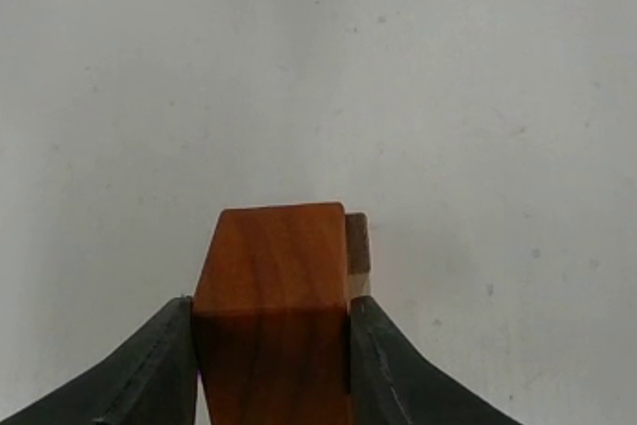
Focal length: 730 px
What is the separation between the fingertips and the orange block at [270, 298]?
Answer: The separation between the fingertips and the orange block at [270, 298] measures 0.012 m.
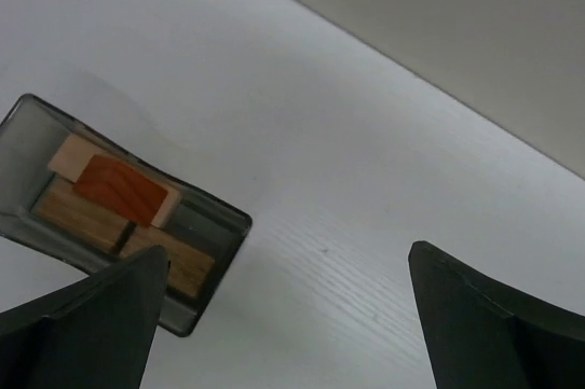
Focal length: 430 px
What is the separation between the fingertips and the translucent dark grey bin at [0, 189]?
Answer: The separation between the fingertips and the translucent dark grey bin at [0, 189] measures 0.271 m.
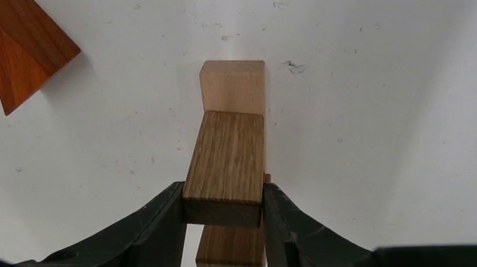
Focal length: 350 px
What is the separation between the fingertips and the brown wooden block at [27, 47]?
Answer: The separation between the fingertips and the brown wooden block at [27, 47] measures 0.105 m.
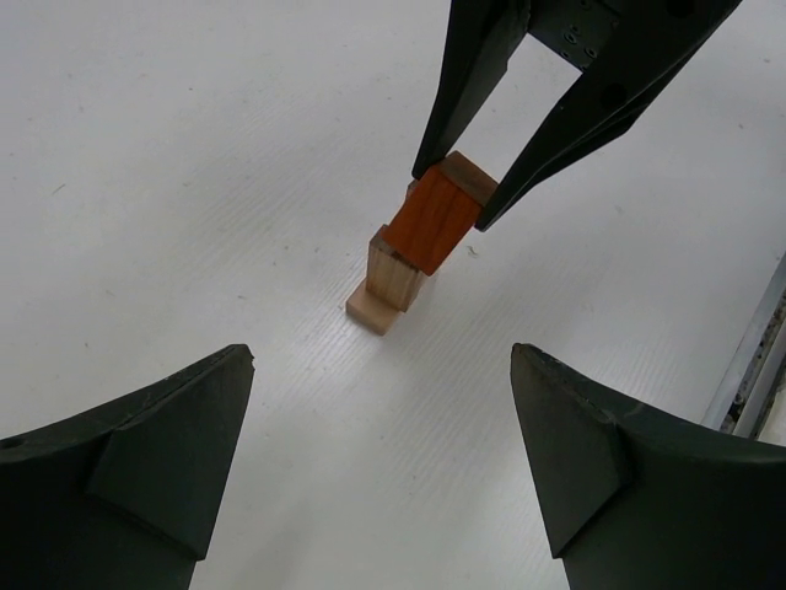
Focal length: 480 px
What is the separation between the fingertips and the small tan block at [366, 307]?
Answer: The separation between the fingertips and the small tan block at [366, 307] measures 0.143 m.
